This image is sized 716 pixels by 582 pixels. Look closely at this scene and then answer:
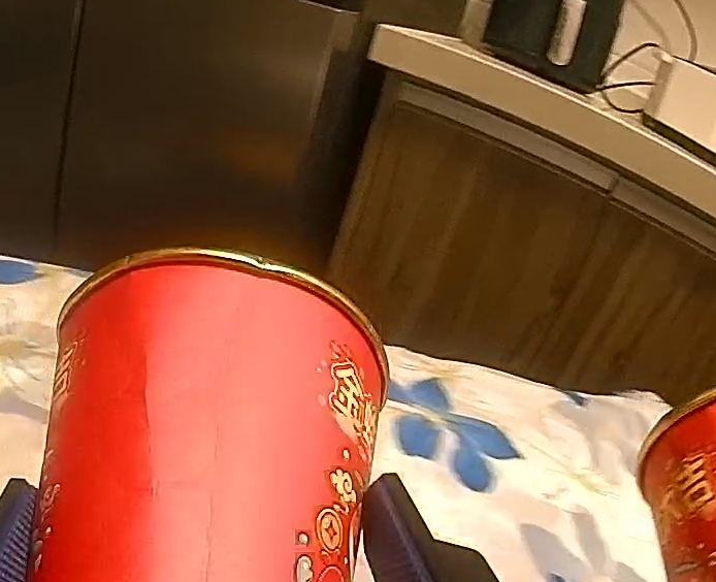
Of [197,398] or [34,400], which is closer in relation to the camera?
[197,398]

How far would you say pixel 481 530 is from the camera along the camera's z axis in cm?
26.3

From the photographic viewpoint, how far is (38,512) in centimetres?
9.5

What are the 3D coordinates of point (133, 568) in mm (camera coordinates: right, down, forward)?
(-31, 40, 80)

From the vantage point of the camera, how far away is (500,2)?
0.997 m

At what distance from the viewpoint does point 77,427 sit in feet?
0.324

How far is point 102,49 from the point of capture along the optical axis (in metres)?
0.746

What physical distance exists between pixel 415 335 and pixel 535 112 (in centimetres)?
34.9

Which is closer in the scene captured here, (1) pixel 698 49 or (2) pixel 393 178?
(2) pixel 393 178

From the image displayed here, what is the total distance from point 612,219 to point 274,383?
73.2cm

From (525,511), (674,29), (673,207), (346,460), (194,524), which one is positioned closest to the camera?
(194,524)

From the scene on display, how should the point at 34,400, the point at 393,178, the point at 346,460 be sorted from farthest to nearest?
the point at 393,178 > the point at 34,400 > the point at 346,460

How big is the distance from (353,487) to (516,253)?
2.405ft

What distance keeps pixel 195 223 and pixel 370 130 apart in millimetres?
259

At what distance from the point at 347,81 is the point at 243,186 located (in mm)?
180

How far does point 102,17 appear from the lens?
2.386 ft

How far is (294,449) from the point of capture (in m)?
0.101

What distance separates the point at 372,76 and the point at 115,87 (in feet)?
1.106

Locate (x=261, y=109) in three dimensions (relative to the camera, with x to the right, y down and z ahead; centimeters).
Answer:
(-10.5, -21.0, 71.4)

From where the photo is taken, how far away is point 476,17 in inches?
46.92

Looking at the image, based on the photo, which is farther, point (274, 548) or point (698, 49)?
point (698, 49)

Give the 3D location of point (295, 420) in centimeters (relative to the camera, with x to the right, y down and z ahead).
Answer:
(-1.0, 2.1, 10.5)

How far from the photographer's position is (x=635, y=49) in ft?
3.369
